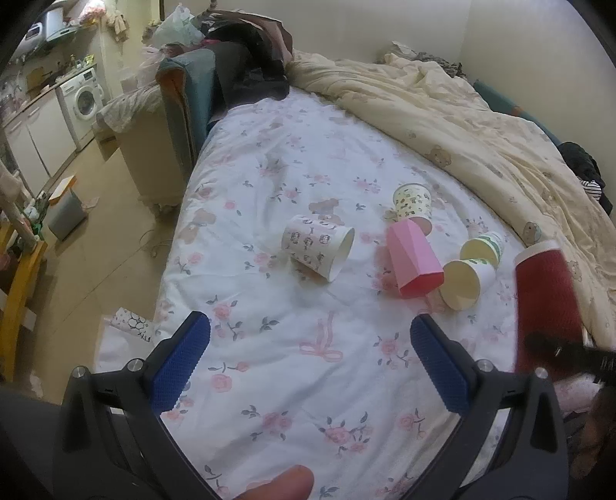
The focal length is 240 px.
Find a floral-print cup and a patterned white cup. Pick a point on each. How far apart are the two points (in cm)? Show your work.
Floral-print cup: at (317, 244), depth: about 26.6 cm
Patterned white cup: at (488, 245), depth: about 28.6 cm
Offset across the image: about 26.3 cm
Depth offset = 28.6 - 26.6 = 2.0 cm
Distance = sqrt(offset across the image^2 + depth offset^2) = sqrt(26.3^2 + 2.0^2) = 26.4 cm
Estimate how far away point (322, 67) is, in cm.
69.9
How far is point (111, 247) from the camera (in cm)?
82.1
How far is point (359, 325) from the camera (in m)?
0.27
